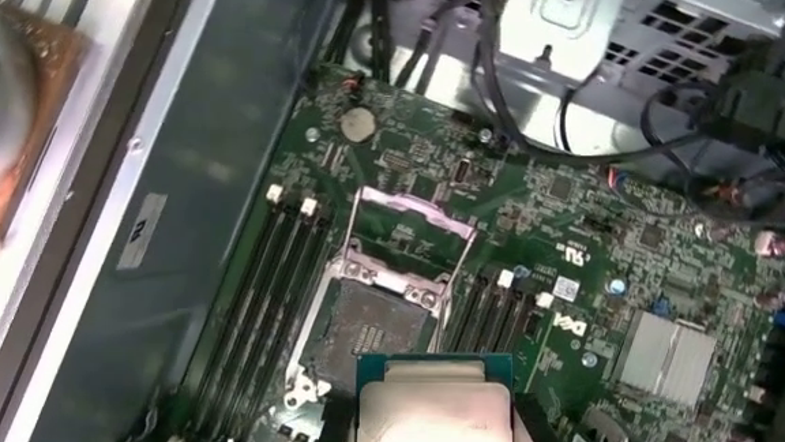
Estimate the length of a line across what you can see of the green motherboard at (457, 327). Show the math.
Real size ≈ 29.7 cm
Opposite edges: (238, 243), (728, 431)
Size in pixels = √((728 - 238)² + (431 - 243)²) = 525 px
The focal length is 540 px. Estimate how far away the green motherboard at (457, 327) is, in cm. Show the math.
Distance from the camera = focal length · real size / size in pixels = 540 · 29.7 / 525 = 30.5 cm
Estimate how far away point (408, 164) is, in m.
0.314
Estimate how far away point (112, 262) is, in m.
0.189
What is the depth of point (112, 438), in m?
0.251
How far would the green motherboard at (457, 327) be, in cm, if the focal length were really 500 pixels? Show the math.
Distance from the camera = focal length · real size / size in pixels = 500 · 29.7 / 525 = 28.3 cm
